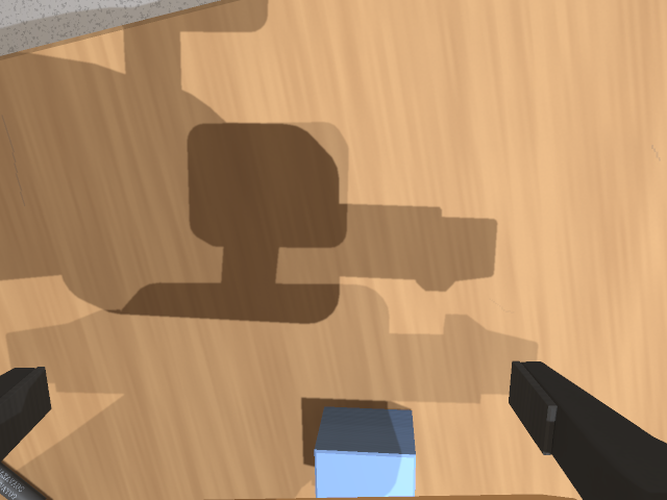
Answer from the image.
[request] Estimate how far from the lens pixel (x=215, y=431) is.
[reply] 19.3 cm
[request] Estimate how far from the lens the block located at (x=365, y=453) is.
[reply] 15.8 cm
[request] Estimate how far from the lens pixel (x=9, y=33) is.
[reply] 110.5 cm
[request] Estimate how far from the lens pixel (x=214, y=445) is.
[reply] 19.4 cm
[request] Estimate how far from the lens pixel (x=444, y=465) is.
[reply] 18.6 cm
[request] Estimate how far from the lens pixel (x=16, y=114) is.
[reply] 17.3 cm
[request] How far into the scene is pixel (x=662, y=140), counting from the camera?
[reply] 15.4 cm
